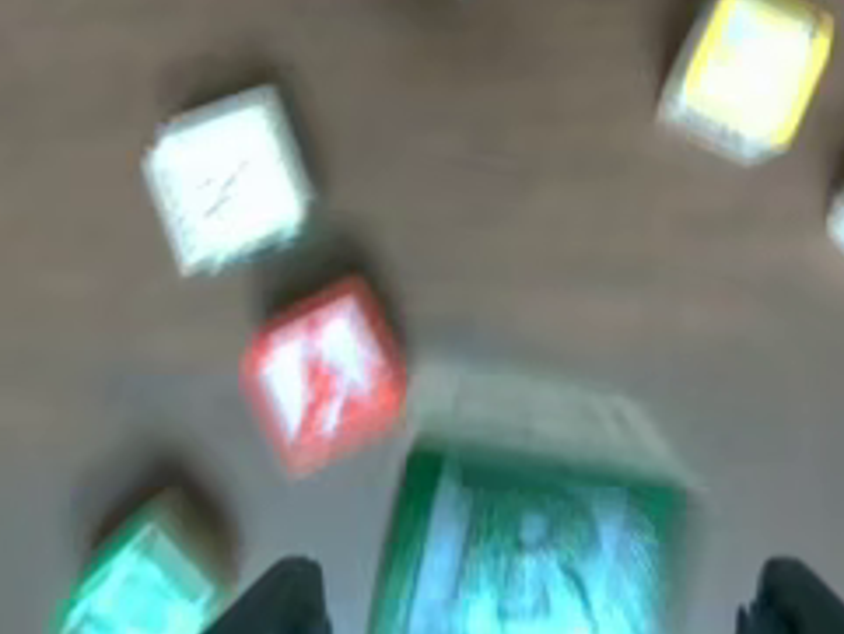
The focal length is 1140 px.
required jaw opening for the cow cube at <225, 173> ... 3.5 cm.
